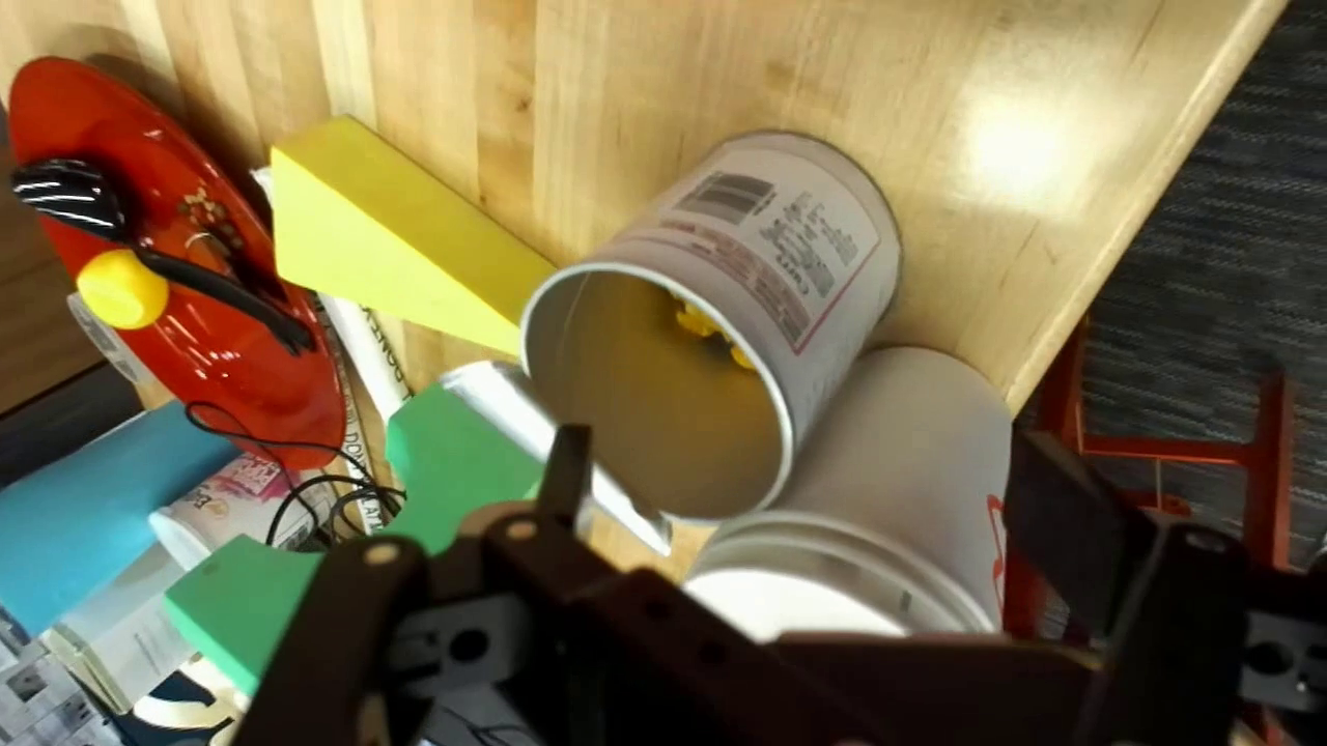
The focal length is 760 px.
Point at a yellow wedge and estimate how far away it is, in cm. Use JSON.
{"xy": [404, 242], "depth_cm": 28.1}
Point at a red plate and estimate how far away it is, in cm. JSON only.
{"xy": [259, 395], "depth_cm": 48.7}
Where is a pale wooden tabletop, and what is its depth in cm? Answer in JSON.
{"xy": [985, 62], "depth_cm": 18.4}
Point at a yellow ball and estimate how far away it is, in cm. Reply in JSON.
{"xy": [121, 287], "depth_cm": 45.3}
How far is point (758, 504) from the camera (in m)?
0.18
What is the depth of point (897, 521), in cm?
17.0
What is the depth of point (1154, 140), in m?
0.18
